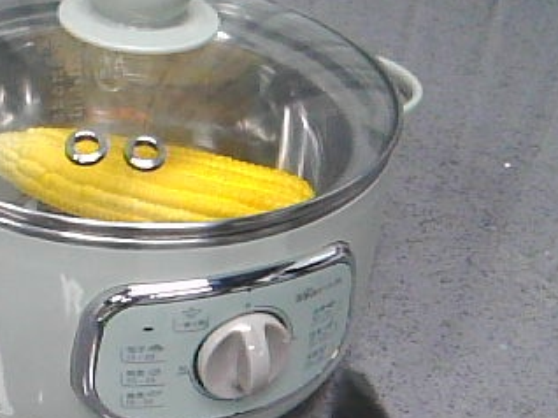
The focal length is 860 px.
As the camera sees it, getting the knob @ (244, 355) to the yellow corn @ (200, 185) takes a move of 1 cm to the left, 7 cm up and 9 cm forward.
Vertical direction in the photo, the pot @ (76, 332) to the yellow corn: up.
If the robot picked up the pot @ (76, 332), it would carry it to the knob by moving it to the right in the frame.
